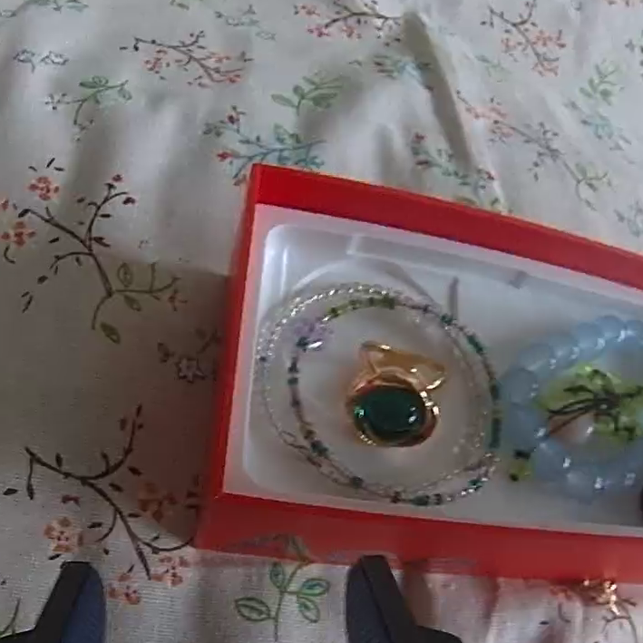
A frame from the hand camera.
- Give the depth of the green stone relative to the camera.
- 6.3 in.
- The green stone width?
- 0.7 in.
